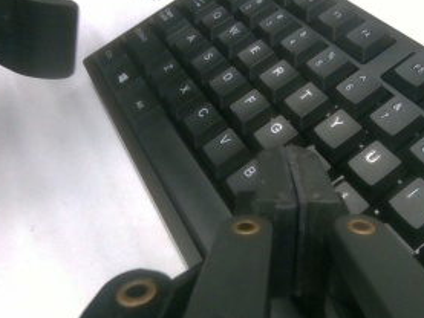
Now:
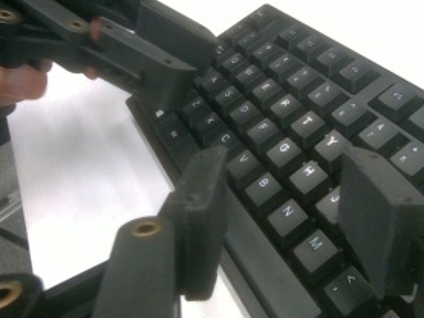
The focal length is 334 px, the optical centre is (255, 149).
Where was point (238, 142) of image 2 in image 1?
[218, 119]
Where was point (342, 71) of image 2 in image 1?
[349, 34]
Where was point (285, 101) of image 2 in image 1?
[278, 69]
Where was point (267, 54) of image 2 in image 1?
[257, 9]
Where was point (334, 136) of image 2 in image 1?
[339, 117]
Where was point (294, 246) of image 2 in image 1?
hidden
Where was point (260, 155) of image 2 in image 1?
[246, 136]
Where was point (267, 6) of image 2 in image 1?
out of view
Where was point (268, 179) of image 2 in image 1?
[255, 168]
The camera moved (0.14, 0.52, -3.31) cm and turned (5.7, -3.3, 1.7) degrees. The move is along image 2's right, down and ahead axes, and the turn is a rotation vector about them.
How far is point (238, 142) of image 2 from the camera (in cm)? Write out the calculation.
In image 1: (218, 119)
Lens distortion: small
Without the rotation = (218, 119) rotated by (-5.7, 3.3, -1.7) degrees = (237, 153)
Parallax in y = 153 - 142 = 11 px
Pixels from centre = 153 - 149 = 4 px
Depth = (focal length × move down - pixels from centre × move ahead) / parallax = (334 × 0.52 - 4 × (-3.31)) / 11 = (173.68 - (-13.24)) / 11 = 186.92 / 11 = 17.0 cm
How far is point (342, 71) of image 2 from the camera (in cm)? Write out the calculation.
In image 1: (349, 34)
Lens distortion: small
Without the rotation = (349, 34) rotated by (-5.7, 3.3, -1.7) degrees = (364, 65)
Parallax in x = 364 - 342 = 22 px
Pixels from centre = 364 - 255 = 109 px
Depth = (focal length × move right - pixels from centre × move ahead) / parallax = (334 × 0.14 - 109 × (-3.31)) / 22 = (46.76 - (-360.79)) / 22 = 407.55 / 22 = 18.5 cm
